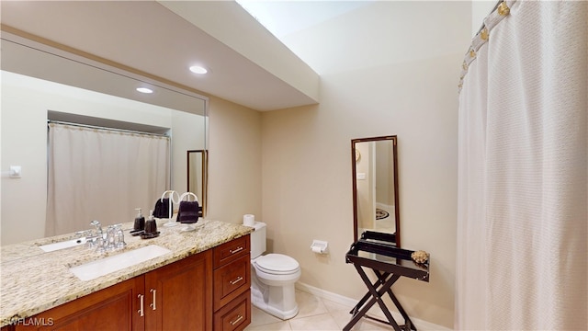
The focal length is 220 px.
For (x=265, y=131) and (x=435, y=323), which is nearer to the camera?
(x=435, y=323)

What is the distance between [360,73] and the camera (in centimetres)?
231

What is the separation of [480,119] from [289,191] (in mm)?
2031

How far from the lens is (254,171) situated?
9.39 ft

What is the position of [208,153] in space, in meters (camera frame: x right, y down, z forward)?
(-0.88, -0.13, 2.28)

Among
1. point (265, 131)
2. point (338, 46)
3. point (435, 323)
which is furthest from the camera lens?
point (265, 131)

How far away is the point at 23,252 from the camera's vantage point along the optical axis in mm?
1301

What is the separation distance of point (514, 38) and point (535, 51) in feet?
0.46

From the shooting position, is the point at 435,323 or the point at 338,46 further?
the point at 338,46

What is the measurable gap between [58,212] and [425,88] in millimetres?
2959

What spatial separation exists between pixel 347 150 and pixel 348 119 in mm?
322

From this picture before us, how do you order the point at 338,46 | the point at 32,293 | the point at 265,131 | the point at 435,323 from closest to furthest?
the point at 32,293 → the point at 435,323 → the point at 338,46 → the point at 265,131

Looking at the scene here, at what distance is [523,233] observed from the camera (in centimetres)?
63

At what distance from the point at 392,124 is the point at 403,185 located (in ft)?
1.93

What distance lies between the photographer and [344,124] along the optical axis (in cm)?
238

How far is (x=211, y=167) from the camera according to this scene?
2.34 m

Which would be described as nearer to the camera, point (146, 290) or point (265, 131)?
point (146, 290)

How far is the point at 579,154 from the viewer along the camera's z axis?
0.47 metres

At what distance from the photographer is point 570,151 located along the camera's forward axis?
0.48 meters

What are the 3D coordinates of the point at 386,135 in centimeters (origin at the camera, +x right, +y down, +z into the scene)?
(90, -29, 217)

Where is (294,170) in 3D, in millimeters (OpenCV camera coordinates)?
(6, 62, 2719)

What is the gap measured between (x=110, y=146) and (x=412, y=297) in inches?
113

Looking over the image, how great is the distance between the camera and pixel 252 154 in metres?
2.83
